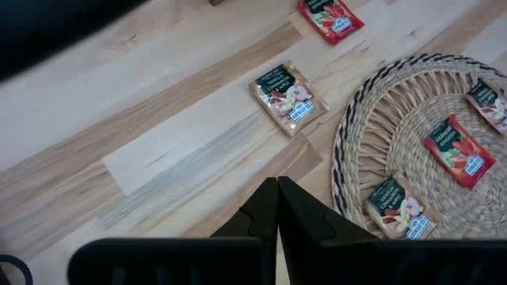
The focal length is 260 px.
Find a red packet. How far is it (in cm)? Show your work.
Position in the image: (462, 154)
Edges: (437, 127), (481, 176)
Span in the image = sqrt((481 - 437)^2 + (176 - 127)^2) = 66 px
Real span ≈ 7.1 cm
Distance from the camera = focal length * real span / span in the image = 260 * 7.1 / 66 = 28.0 cm
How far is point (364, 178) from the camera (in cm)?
27.0
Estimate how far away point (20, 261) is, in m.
0.20
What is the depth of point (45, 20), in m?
0.26
